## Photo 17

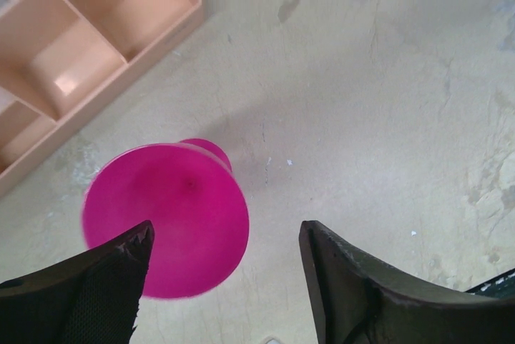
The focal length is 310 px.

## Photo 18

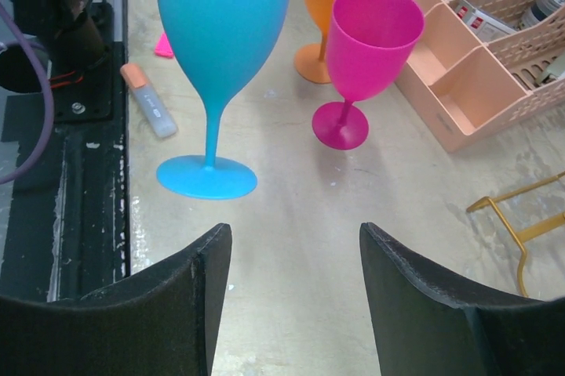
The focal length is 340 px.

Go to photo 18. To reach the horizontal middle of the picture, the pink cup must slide left.
